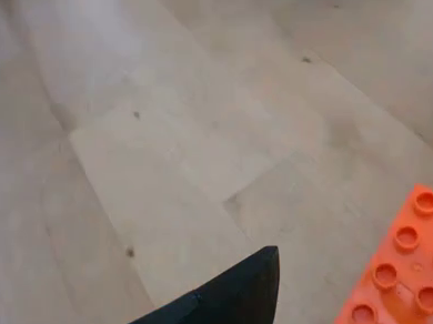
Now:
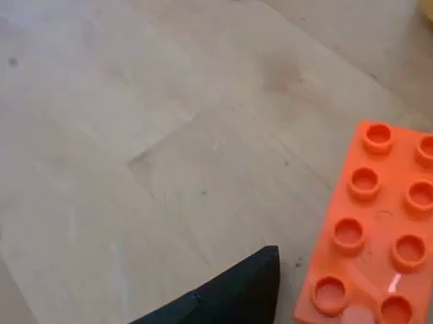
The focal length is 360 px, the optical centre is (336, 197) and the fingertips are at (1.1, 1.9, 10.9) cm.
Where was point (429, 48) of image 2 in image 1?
out of view
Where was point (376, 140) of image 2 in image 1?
[423, 205]
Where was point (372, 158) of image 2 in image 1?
[417, 218]
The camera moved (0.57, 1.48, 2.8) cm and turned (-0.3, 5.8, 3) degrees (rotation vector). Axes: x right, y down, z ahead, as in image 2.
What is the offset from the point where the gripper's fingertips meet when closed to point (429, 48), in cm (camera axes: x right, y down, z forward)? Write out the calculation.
In image 1: out of view, so can't triangulate
Estimated depth: about 13.7 cm
Right of the camera = (x - centre x) * depth / focal length = (429 - 336) * 13.7 / 360 = 3.5 cm
Down from the camera = (y - centre y) * depth / focal length = (48 - 197) * 13.7 / 360 = -5.7 cm
From the fingertips = (right, down, depth) - fingertips = (3.5, -5.7, 13.7) - (1.1, 1.9, 10.9) = (2.4, -7.6, 2.8) cm
Between the fingers? no
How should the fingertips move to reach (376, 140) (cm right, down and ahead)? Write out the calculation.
In image 1: (423, 205)
Lens distortion: small
With the camera's turn undone = (423, 205) rotated by (0.3, -5.8, -3) degrees = (385, 199)
Shift in y = 199 - 140 = 59 px
Pixels from centre = 199 - 197 = 2 px
Depth = (focal length * move down - pixels from centre * move ahead) / shift = (360 * 1.48 - 2 * 2.8) / 59 = (532.8 - 5.6) / 59 = 527.2 / 59 = 8.9 cm
Right of the camera = (x - centre x) * depth / focal length = (376 - 336) * 8.9 / 360 = 1.0 cm
Down from the camera = (y - centre y) * depth / focal length = (140 - 197) * 8.9 / 360 = -1.4 cm
From the fingertips = (right, down, depth) - fingertips = (1.0, -1.4, 8.9) - (1.1, 1.9, 10.9) = (-0.1, -3.3, -2.0) cm
Between the fingers? no
